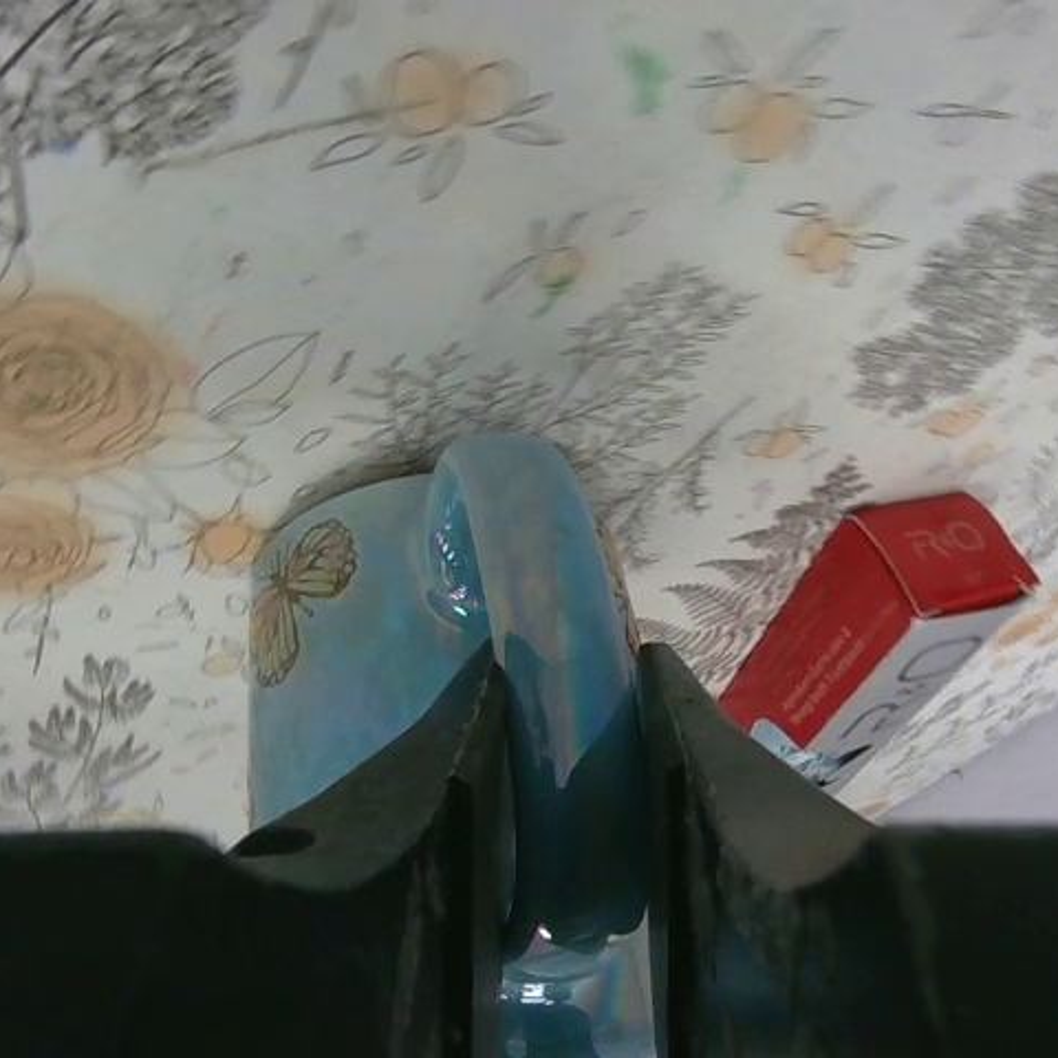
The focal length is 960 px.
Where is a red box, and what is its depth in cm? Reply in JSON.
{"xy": [922, 578], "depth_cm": 27.0}
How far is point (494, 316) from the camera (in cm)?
17.5
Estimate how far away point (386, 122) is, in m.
0.137
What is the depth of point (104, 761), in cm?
25.3
